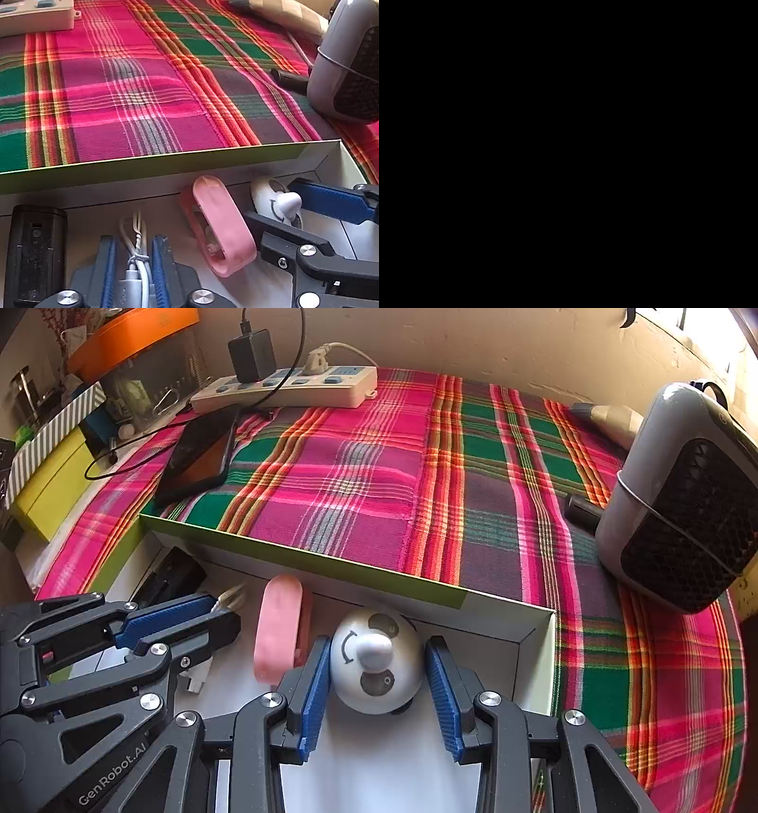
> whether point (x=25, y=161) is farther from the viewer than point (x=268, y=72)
No
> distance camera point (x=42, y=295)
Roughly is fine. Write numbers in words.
Eight centimetres
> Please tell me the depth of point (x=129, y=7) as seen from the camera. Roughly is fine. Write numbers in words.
Thirty-two centimetres
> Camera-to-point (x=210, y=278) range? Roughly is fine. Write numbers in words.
Thirteen centimetres
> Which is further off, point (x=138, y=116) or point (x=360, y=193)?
Point (x=138, y=116)
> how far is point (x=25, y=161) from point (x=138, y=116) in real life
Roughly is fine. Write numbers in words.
Eight centimetres
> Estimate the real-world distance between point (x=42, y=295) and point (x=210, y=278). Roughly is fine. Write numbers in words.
Eight centimetres
